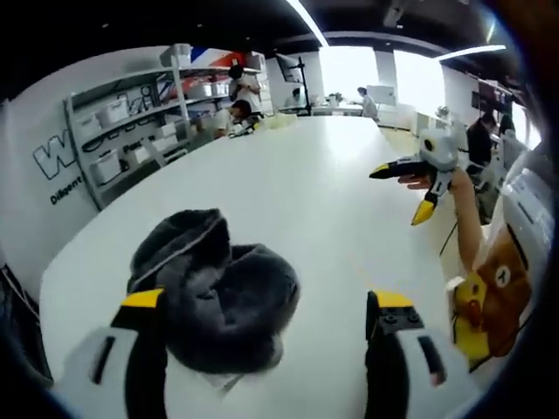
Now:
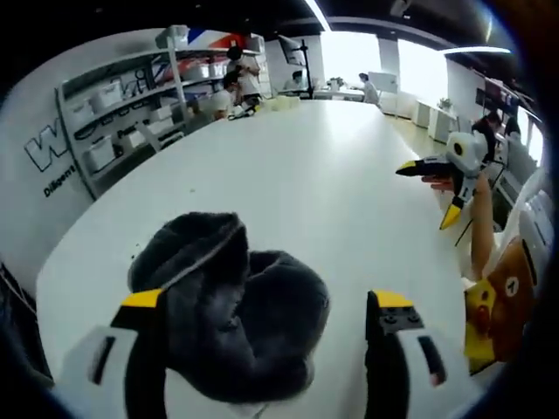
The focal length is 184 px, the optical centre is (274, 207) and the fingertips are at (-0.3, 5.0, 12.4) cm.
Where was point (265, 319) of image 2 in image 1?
[239, 295]
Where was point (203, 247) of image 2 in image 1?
[192, 235]
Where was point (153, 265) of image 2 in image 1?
[152, 249]
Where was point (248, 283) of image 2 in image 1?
[228, 268]
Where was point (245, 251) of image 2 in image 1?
[227, 242]
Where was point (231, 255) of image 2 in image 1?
[214, 243]
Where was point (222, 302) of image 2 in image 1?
[203, 277]
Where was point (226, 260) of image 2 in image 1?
[210, 247]
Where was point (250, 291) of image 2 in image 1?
[229, 273]
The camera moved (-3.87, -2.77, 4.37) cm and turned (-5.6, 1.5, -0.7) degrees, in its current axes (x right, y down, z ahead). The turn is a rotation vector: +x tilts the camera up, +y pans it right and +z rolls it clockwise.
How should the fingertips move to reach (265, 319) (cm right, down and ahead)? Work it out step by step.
In image 1: (239, 295)
Lens distortion: too large to triangulate
Depth: about 16.0 cm
Right of the camera: about -0.8 cm
Down from the camera: about 11.2 cm
Offset = (right, down, depth) - fingertips = (-0.8, 11.2, 16.0) - (-0.3, 5.0, 12.4) = (-0.5, 6.2, 3.6) cm
Between the fingers? no
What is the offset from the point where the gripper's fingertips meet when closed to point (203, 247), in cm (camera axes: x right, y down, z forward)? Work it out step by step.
In image 1: (192, 235)
Lens distortion: small
Corrected for the turn = (192, 235) rotated by (5.6, -1.5, 0.7) degrees = (187, 216)
Parallax in y = 216 - 247 = -31 px
Pixels from centre = 216 - 207 = 9 px
Depth = (focal length * move down - pixels from centre * move ahead) / parallax = (184 * (-2.77) - 9 * 4.37) / (-31) = (-509.68 - 39.33) / (-31) = -549.01 / (-31) = 17.7 cm
Right of the camera: about -7.3 cm
Down from the camera: about 4.1 cm
Offset = (right, down, depth) - fingertips = (-7.3, 4.1, 17.7) - (-0.3, 5.0, 12.4) = (-7.0, -0.9, 5.3) cm
Between the fingers? no
